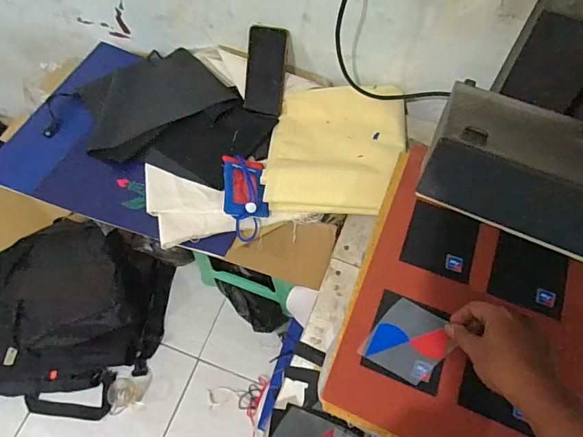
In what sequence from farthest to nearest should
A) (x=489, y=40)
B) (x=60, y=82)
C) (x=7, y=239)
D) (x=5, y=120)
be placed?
1. (x=5, y=120)
2. (x=7, y=239)
3. (x=60, y=82)
4. (x=489, y=40)

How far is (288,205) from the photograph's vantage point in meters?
0.706

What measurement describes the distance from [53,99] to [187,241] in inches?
18.14

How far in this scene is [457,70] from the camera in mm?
717

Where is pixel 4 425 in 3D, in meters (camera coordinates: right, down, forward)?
(-0.808, 0.582, 1.163)

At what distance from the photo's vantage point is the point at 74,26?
97.2 cm

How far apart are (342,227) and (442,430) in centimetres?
35.3

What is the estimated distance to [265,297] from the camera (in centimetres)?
121.4

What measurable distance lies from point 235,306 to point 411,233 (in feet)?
2.642

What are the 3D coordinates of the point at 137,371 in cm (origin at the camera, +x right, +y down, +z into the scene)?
(-44.8, 44.6, 120.4)

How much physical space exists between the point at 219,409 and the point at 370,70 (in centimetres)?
97.1

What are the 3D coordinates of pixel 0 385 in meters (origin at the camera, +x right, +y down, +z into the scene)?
(-0.836, 0.482, 1.187)

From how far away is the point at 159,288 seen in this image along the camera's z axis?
130.8cm

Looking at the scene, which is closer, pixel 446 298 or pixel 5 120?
pixel 446 298

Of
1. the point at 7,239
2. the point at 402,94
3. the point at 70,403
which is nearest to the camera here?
the point at 402,94

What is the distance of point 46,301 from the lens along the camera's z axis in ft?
3.861

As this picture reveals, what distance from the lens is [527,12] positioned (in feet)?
1.957

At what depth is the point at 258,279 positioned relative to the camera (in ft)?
4.016

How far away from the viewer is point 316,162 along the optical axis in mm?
724

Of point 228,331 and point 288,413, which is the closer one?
point 288,413

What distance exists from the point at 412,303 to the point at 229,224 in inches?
12.68

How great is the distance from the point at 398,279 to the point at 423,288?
0.032 meters

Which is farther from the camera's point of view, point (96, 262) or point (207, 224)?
point (96, 262)
